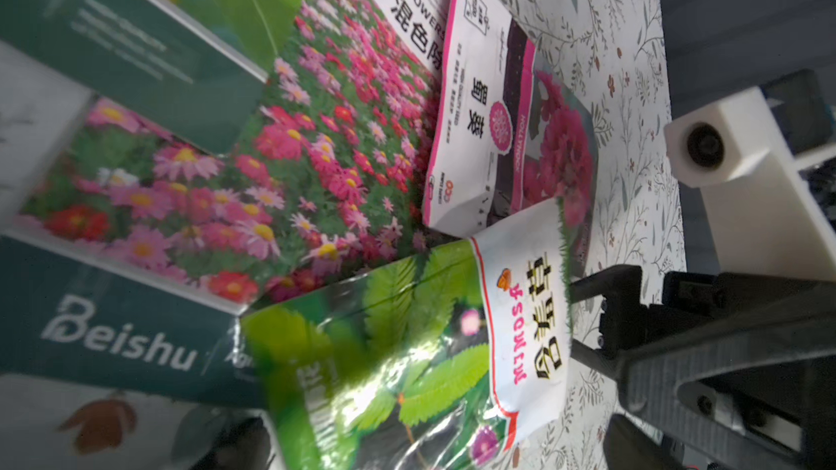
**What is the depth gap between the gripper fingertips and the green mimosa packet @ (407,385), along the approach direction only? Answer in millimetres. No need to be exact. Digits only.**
20

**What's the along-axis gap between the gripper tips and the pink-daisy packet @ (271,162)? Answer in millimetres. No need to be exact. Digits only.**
36

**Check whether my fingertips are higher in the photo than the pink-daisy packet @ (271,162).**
no

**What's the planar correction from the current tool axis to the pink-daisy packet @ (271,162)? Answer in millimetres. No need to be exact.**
46 to the left; 63 up

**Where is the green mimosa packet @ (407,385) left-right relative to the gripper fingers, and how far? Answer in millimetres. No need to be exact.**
8 to the left

